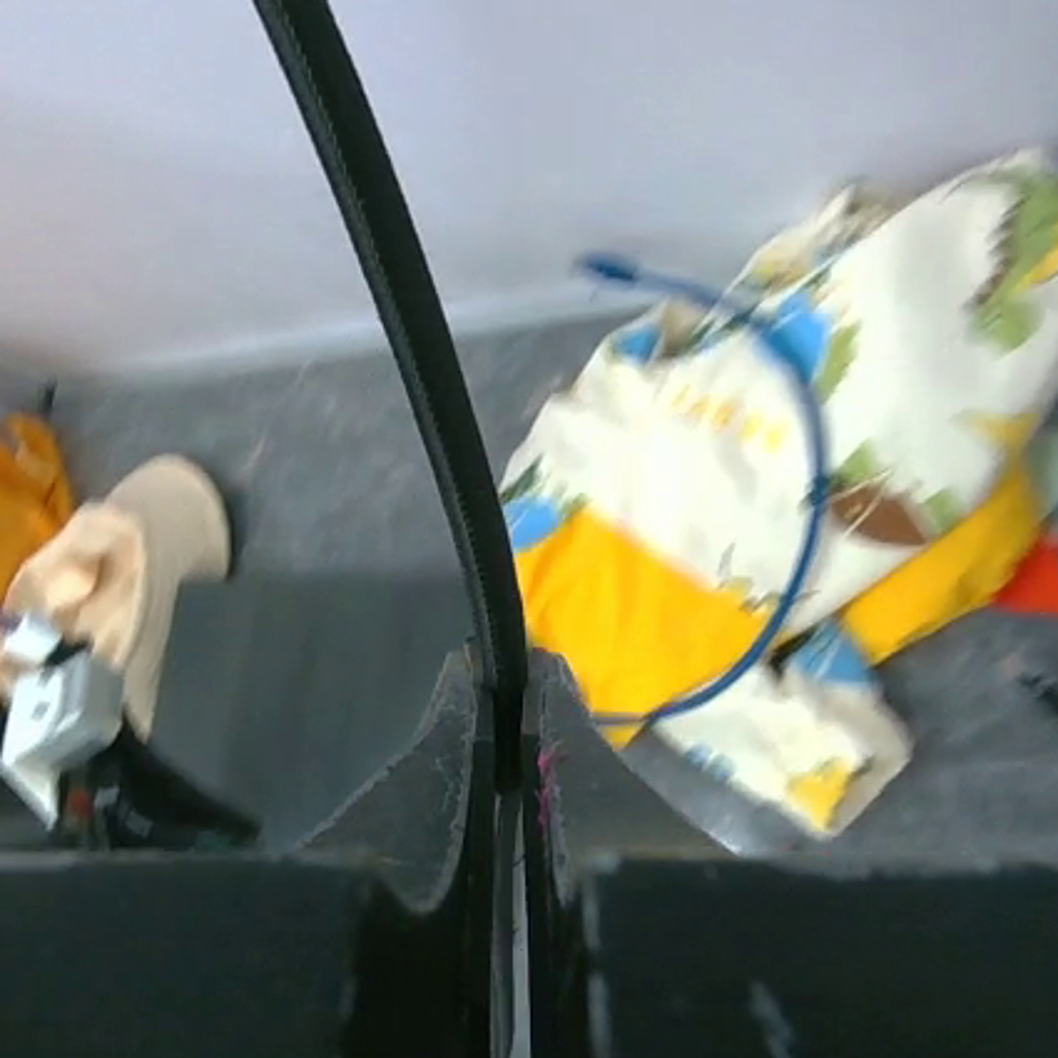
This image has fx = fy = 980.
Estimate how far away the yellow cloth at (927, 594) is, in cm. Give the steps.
True span ≈ 10.6 cm
Opposite edges: (862, 649), (1039, 500)
Span in the image = √((1039 - 862)² + (649 - 500)²) = 231 px
Distance from the camera = focal length · true span / span in the image = 980 · 10.6 / 231 = 45.0 cm
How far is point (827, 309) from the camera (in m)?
0.482
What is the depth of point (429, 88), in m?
0.468
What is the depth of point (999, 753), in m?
0.443
